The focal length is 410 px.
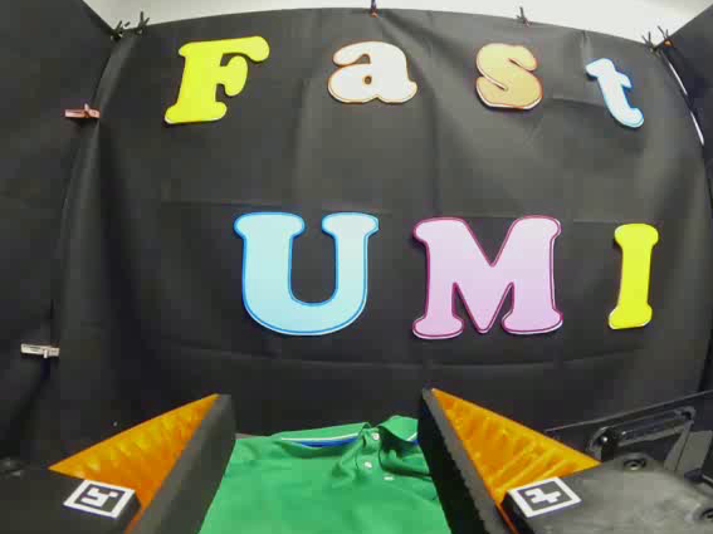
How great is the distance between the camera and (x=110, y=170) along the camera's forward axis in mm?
997

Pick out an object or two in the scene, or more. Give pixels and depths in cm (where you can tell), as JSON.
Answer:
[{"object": "dark panel", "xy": [649, 427]}, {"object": "green shirt", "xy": [322, 529], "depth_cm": 29.3}, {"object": "small square black-and-white marker", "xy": [101, 496]}]

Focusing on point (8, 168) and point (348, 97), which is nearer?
point (8, 168)

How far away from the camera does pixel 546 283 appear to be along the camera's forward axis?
0.960 metres

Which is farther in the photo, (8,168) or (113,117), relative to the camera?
(113,117)

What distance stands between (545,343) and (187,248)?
3.072ft

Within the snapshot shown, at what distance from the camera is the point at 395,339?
3.158ft

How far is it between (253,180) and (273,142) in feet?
0.422

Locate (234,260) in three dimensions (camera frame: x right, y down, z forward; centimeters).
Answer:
(-29.6, -1.4, 97.4)

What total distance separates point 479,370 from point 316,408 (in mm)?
405

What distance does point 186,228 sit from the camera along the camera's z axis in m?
0.982

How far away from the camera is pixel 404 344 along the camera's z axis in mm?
961

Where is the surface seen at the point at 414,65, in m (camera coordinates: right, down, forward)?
(0.174, -0.649, 1.033)

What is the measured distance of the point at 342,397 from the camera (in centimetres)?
94.3

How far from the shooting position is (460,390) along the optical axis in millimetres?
943

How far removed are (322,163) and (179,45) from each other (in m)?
0.694

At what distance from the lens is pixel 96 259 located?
95.6 centimetres
